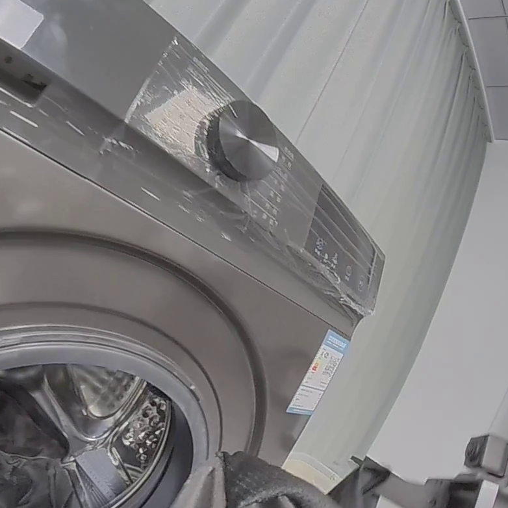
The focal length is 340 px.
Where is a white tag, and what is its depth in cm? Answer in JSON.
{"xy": [334, 345], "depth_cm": 40.3}
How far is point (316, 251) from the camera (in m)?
0.317
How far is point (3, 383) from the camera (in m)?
0.444
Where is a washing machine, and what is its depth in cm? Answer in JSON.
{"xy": [44, 269], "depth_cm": 19.8}
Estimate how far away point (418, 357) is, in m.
2.250
